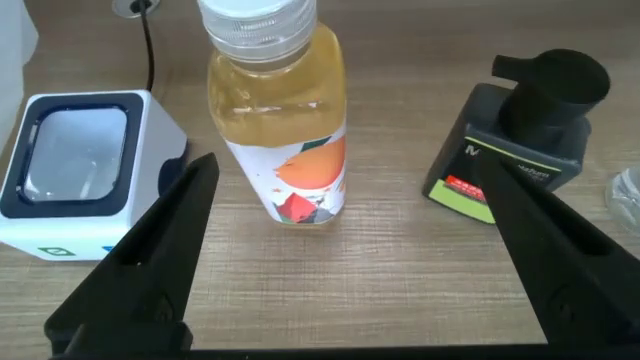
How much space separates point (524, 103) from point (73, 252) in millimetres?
329

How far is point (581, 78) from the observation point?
0.15m

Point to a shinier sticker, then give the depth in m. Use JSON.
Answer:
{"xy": [460, 190], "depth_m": 0.246}

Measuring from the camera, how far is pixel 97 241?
23.9 cm

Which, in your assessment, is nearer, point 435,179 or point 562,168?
point 562,168

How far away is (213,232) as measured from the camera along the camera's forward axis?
0.905 ft

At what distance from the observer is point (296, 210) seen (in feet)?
0.79

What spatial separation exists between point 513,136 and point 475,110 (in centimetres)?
2.6

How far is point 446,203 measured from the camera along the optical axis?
26.9 centimetres

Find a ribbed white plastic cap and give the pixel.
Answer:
(258,25)

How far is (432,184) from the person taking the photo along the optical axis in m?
0.26

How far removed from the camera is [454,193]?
252mm

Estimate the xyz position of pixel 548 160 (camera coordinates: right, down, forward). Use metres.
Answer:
(0.127, -0.010, 0.179)

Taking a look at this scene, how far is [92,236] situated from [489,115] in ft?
0.92

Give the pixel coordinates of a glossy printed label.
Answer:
(300, 180)

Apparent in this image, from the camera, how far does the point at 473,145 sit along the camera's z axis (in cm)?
19.9

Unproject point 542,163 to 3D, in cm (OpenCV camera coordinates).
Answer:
(12.6, -0.8, 18.3)

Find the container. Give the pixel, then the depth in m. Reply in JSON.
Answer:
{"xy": [530, 130], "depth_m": 0.173}

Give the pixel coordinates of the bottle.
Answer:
(280, 100)

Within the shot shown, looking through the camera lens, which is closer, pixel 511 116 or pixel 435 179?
pixel 511 116
